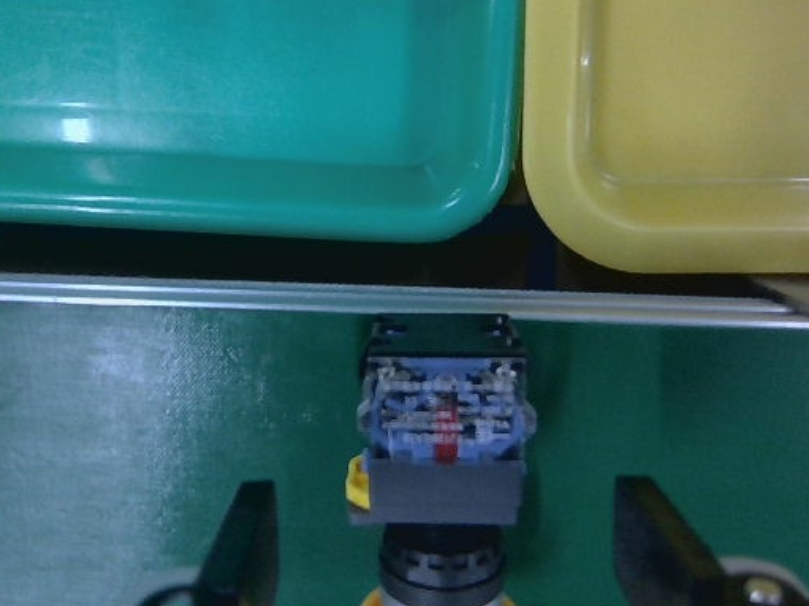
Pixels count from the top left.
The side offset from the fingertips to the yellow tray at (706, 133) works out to nine centimetres to the right.
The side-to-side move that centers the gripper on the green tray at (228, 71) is six centimetres to the left.
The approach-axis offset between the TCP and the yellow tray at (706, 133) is eight centimetres.
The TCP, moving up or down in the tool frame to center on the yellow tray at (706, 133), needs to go eight centimetres up.
